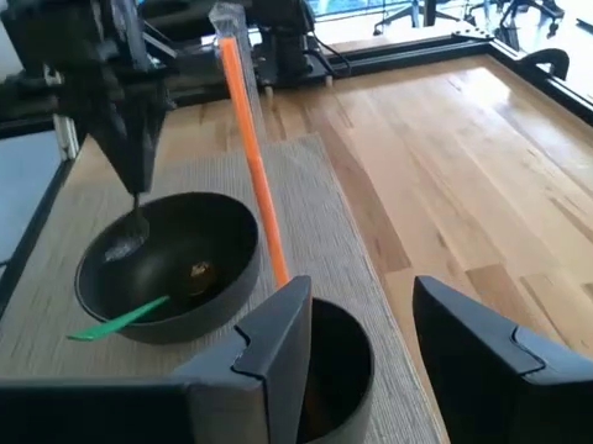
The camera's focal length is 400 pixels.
The straight-line distance between the gripper tips and the black bowl @ (203,223) is 31.6 centimeters.
The side-to-side move that centers the gripper on the green utensil is 16.3 centimeters left.
The side of the gripper that the orange handle is on is the left.
Viewed through the wrist-mounted camera, the orange handle is displaced vertically from the gripper's boresight by 6.4 centimeters up.
